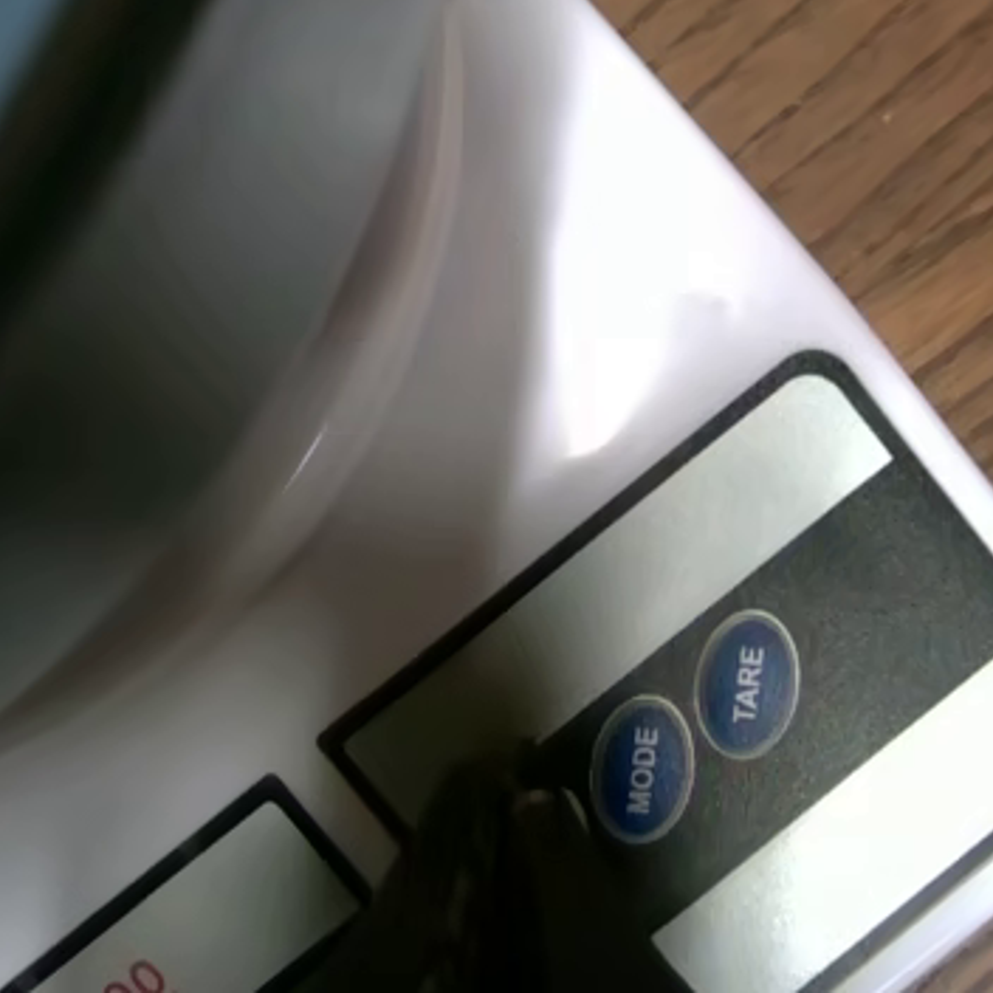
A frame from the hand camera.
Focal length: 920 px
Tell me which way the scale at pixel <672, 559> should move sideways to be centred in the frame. left
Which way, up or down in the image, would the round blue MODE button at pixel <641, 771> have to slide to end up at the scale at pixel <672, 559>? up
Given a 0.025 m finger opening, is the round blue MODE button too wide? no
